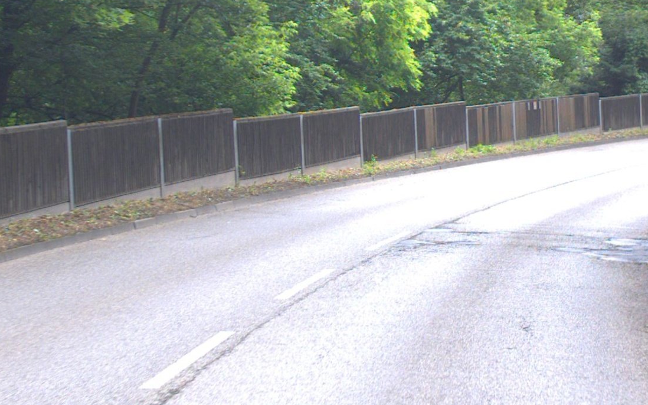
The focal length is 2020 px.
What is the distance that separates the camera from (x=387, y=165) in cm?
4070

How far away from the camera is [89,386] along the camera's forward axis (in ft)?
39.5

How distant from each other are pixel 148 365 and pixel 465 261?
9.30 meters

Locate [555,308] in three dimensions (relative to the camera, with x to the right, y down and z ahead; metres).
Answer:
(1.99, 0.91, 17.38)

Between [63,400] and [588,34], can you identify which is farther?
[588,34]

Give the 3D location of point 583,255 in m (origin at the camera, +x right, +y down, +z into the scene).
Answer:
(2.99, 0.60, 23.27)

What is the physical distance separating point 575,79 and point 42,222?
43327 millimetres

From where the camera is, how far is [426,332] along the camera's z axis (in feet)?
50.1

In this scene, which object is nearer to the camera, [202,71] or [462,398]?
[462,398]

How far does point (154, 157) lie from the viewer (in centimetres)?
2752

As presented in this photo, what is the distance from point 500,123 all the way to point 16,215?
27805mm

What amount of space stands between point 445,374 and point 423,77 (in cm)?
3291

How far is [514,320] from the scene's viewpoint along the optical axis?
1635 cm

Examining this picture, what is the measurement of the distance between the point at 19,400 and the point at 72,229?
466 inches

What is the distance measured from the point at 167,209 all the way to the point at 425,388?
15087 millimetres

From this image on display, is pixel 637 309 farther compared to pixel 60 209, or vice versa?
pixel 60 209

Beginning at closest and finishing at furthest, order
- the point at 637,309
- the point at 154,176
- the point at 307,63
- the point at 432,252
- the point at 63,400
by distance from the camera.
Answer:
the point at 63,400
the point at 637,309
the point at 432,252
the point at 154,176
the point at 307,63

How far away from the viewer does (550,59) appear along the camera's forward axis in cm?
5358

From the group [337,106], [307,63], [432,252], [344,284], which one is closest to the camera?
[344,284]

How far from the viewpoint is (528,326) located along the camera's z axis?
15.8 meters

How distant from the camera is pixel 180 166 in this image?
94.5 ft

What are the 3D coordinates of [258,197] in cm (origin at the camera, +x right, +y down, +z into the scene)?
(-100, -8, 3111)

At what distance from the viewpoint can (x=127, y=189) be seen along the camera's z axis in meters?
26.3
